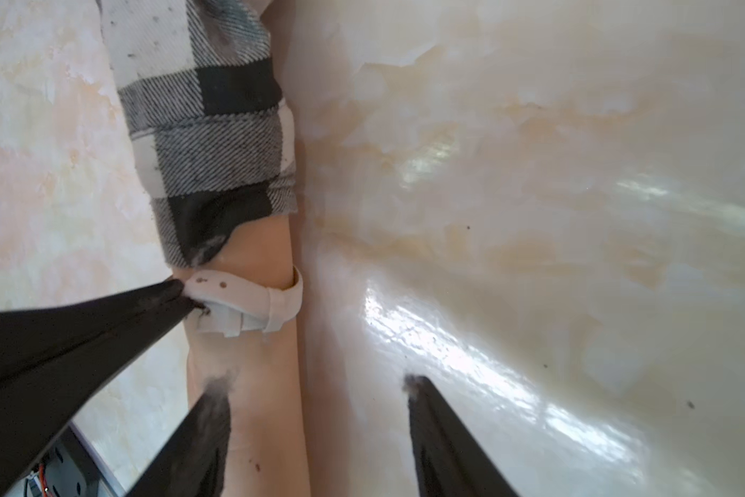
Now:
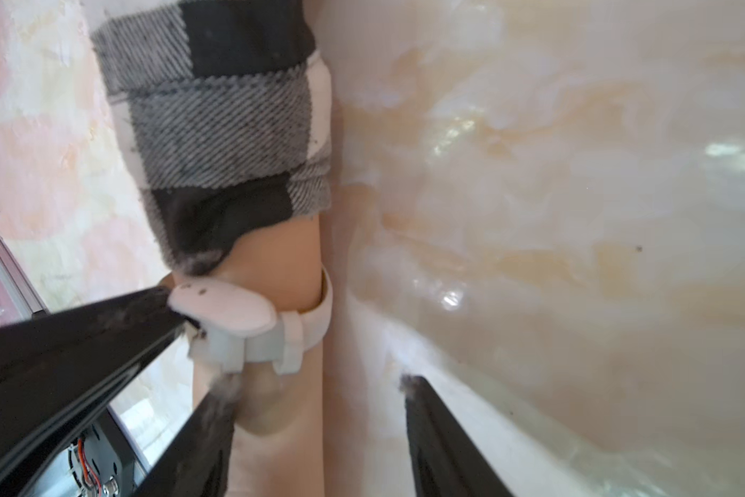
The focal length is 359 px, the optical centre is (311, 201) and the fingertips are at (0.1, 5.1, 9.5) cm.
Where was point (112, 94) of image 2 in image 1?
[139, 130]
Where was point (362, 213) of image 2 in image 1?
[304, 217]
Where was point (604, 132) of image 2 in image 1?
[444, 154]
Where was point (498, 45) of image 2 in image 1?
[383, 98]
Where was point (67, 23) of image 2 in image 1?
[54, 66]
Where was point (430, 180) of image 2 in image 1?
[345, 189]
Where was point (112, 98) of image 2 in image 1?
[139, 133]
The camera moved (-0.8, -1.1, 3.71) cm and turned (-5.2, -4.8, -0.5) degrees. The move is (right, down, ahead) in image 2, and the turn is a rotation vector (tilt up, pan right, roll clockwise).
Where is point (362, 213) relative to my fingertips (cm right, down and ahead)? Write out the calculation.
In image 1: (304, 217)
Lens distortion: small
Without the rotation = (304, 217) rotated by (5.2, 4.8, 0.5) degrees = (334, 184)
Parallax in y = 184 - 213 = -29 px
Pixels from centre = 184 - 201 = -17 px
Depth = (focal length * move down - pixels from centre * move ahead) / parallax = (359 * (-1.1) - (-17) * 3.71) / (-29) = (-394.9 - (-63.07)) / (-29) = -331.83 / (-29) = 11.4 cm
Right of the camera = (x - centre x) * depth / focal length = (362 - 311) * 11.4 / 359 = 1.6 cm
Down from the camera = (y - centre y) * depth / focal length = (213 - 201) * 11.4 / 359 = 0.4 cm
From the fingertips = (right, down, depth) - fingertips = (1.6, 0.4, 11.4) - (0.1, 5.1, 9.5) = (1.5, -4.7, 1.9) cm
Between the fingers? no
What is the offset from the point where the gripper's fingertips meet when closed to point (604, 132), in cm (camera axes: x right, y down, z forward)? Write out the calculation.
In image 1: (444, 154)
Lens distortion: small
Without the rotation = (444, 154) rotated by (5.2, 4.8, 0.5) degrees = (483, 119)
Parallax in x = 483 - 604 = -121 px
Pixels from centre = 483 - 311 = 172 px
Depth = (focal length * move right - pixels from centre * move ahead) / parallax = (359 * (-0.8) - 172 * 3.71) / (-121) = (-287.2 - 638.12) / (-121) = -925.32 / (-121) = 7.6 cm
Right of the camera = (x - centre x) * depth / focal length = (604 - 311) * 7.6 / 359 = 6.2 cm
Down from the camera = (y - centre y) * depth / focal length = (132 - 201) * 7.6 / 359 = -1.5 cm
From the fingertips = (right, down, depth) - fingertips = (6.2, -1.5, 7.6) - (0.1, 5.1, 9.5) = (6.1, -6.6, -1.9) cm
Between the fingers? no
